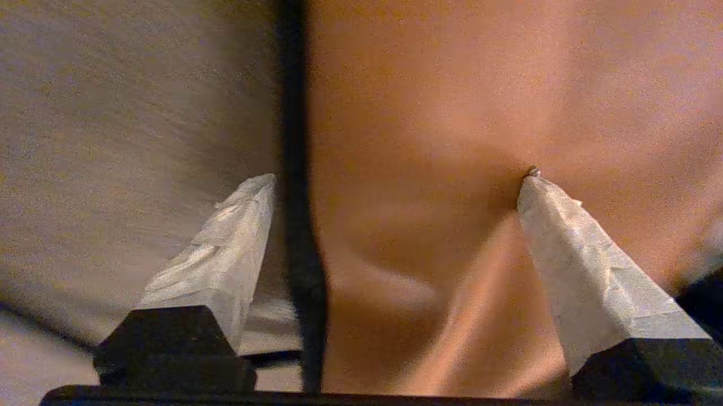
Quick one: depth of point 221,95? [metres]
0.186

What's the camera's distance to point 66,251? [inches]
6.7

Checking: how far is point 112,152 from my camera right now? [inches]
6.7

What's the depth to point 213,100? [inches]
7.3

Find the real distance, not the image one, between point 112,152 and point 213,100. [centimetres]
5.3

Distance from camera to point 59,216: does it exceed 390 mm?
no

